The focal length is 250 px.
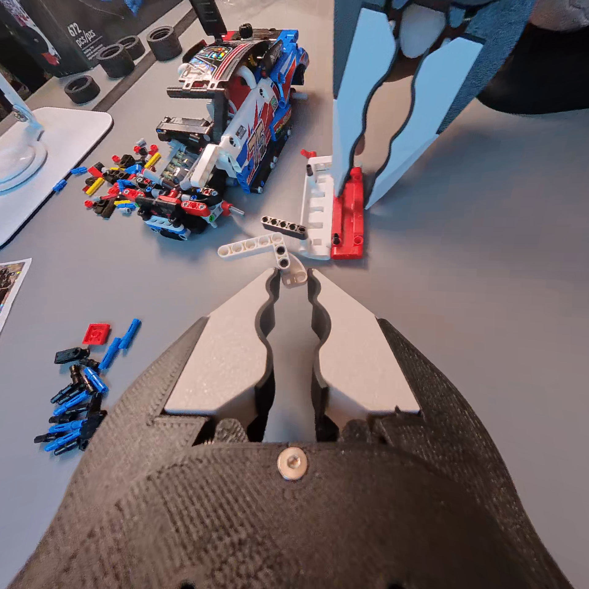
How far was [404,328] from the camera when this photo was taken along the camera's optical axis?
0.543 feet

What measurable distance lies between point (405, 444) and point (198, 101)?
402 mm

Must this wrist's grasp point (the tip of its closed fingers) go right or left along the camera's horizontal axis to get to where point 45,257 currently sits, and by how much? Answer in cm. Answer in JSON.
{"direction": "left", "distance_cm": 24.2}

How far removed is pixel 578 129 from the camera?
20.8 cm

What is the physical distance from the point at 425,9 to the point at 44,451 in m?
0.361

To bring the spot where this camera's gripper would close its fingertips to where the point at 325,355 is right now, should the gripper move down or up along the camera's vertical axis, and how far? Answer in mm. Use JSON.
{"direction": "down", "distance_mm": 34}

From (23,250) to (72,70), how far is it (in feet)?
1.138

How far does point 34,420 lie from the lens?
0.176 m

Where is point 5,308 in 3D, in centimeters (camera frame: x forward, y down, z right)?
(22.0, 1.3, -25.8)

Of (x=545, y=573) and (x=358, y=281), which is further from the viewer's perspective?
(x=358, y=281)

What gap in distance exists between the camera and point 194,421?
6.2cm

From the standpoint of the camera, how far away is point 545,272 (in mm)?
166

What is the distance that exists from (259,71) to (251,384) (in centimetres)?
27.1

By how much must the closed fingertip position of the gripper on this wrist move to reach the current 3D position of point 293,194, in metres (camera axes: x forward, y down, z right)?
(0.075, -0.078, -0.001)

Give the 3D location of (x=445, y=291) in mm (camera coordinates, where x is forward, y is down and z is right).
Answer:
(171, -2, 104)

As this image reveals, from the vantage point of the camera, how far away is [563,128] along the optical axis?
211mm

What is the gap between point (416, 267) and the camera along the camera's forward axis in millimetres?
181

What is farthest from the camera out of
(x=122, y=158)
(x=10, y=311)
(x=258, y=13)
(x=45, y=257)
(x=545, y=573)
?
(x=258, y=13)

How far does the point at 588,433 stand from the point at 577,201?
0.161 metres

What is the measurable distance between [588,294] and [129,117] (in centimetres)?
48.8

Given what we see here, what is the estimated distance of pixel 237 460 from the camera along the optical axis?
51mm

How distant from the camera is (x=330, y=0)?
36.7cm

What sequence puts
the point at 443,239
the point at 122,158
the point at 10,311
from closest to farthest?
the point at 443,239 → the point at 10,311 → the point at 122,158

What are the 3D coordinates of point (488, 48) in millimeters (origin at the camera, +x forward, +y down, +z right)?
(129, -128, 101)

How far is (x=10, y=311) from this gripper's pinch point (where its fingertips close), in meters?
0.262

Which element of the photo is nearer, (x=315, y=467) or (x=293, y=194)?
(x=315, y=467)

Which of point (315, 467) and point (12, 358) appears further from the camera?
point (12, 358)
